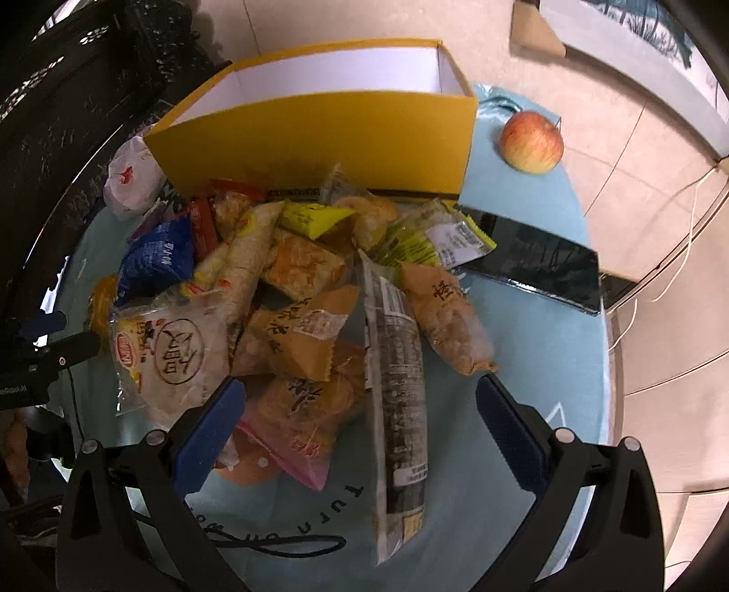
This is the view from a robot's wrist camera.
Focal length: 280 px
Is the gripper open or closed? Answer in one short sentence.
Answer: The gripper is open, with its two fingers spread apart.
From the camera, how far is the point at [343, 530]? Report lengths in metres. Return JSON.
Answer: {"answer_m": 0.147}
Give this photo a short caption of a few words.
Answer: Packaged snacks piled beside a yellow box
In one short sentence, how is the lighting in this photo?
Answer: The scene is lit well enough to see the objects clearly, with the edges of the view darker.
